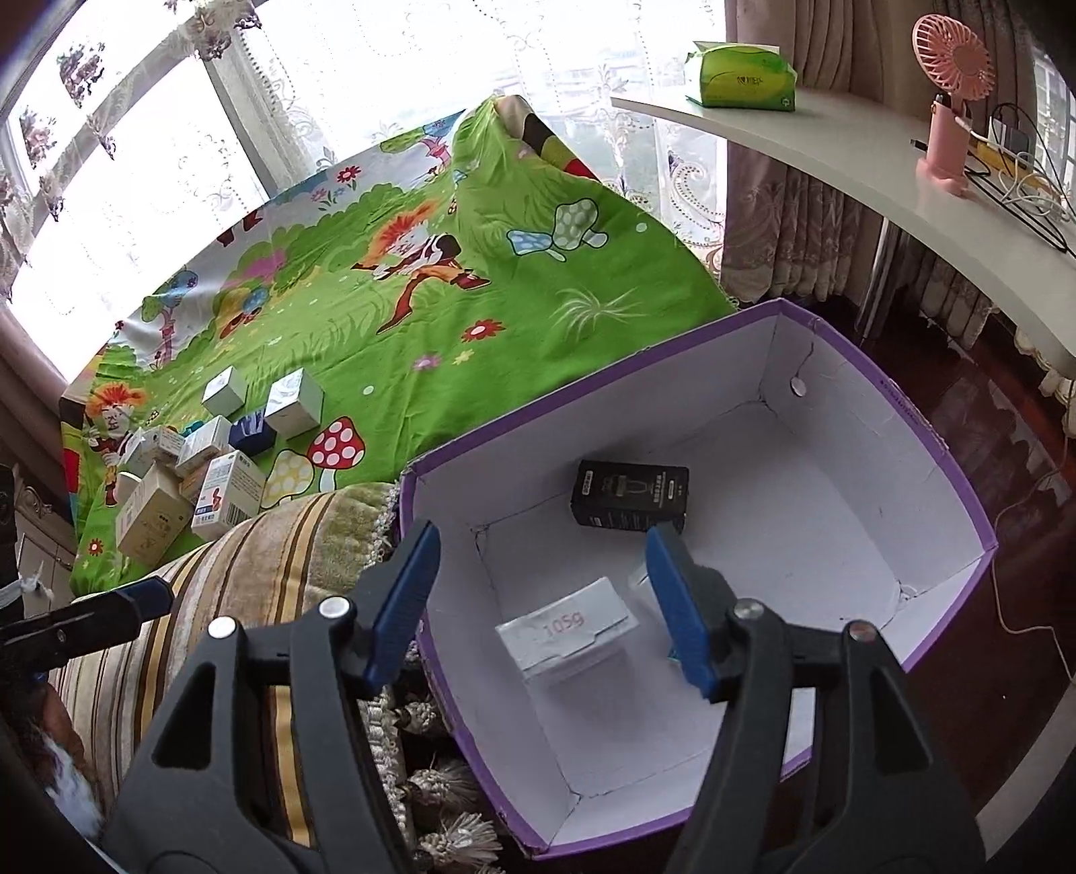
in this photo, which way does the black box located at (629, 494) have to slide to end up at the purple box located at (874, 397): right or left?
1: right 2: left

1

With the gripper camera view in mind, would the black box located at (629, 494) be narrower than 30mm?
1: Yes 2: No

2

